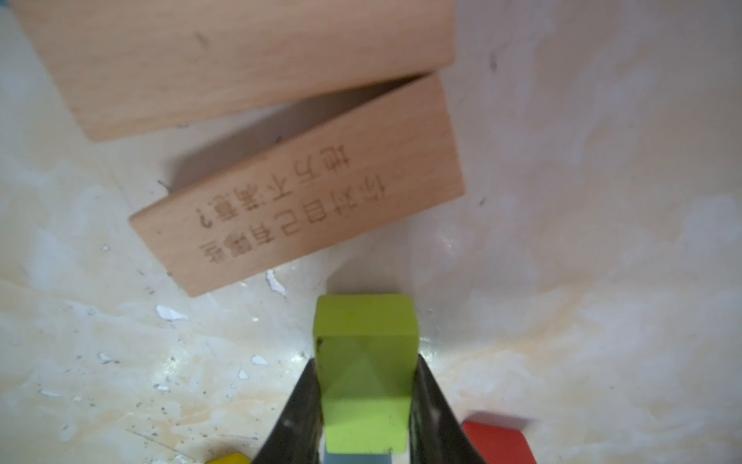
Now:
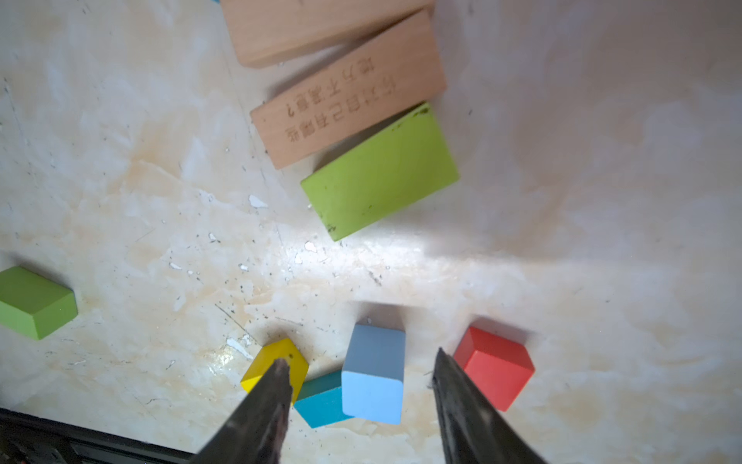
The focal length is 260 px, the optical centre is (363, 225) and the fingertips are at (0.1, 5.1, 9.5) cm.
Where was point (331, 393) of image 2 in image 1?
out of view
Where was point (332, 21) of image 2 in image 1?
[266, 81]
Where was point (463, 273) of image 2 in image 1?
[461, 375]
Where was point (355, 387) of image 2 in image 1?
out of view
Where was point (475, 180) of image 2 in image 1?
[482, 280]
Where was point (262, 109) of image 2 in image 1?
[152, 214]
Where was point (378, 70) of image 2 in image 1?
[355, 164]
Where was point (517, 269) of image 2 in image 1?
[522, 367]
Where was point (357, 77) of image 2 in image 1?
[320, 173]
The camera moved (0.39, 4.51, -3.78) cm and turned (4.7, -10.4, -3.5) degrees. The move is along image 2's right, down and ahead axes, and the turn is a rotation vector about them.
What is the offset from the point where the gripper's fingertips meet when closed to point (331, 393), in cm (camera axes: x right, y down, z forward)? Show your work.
Match in image 1: out of view, so can't triangulate
Estimated depth ~ 15.9 cm
Right of the camera ~ -2.0 cm
Down from the camera ~ 9.6 cm
From the fingertips = (right, down, depth) - fingertips = (-2.0, 9.6, 15.9) - (0.1, 5.1, 9.5) = (-2.1, 4.5, 6.4) cm
Would closing now pinch that exact spot? no
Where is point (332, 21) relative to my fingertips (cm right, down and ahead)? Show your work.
Match in image 1: (266, 81)
Lens distortion: small, but non-square pixels can throw off triangulation
Estimated depth ~ 9.3 cm
Right of the camera ~ -1.1 cm
Down from the camera ~ -6.8 cm
From the fingertips = (right, down, depth) - fingertips = (-1.1, -6.8, 9.3) - (0.1, 5.1, 9.5) = (-1.2, -11.9, -0.2) cm
Would closing now pinch that exact spot? no
